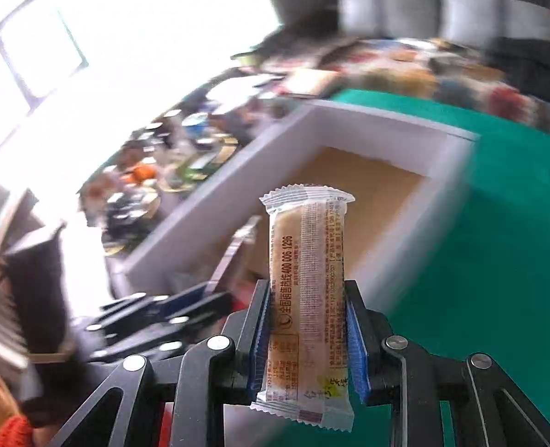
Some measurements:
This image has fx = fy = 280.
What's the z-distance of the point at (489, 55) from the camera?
64 cm.
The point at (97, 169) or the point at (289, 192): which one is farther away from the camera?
The point at (97, 169).
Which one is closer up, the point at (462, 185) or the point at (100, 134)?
The point at (462, 185).
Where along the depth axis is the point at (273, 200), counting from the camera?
13 cm.
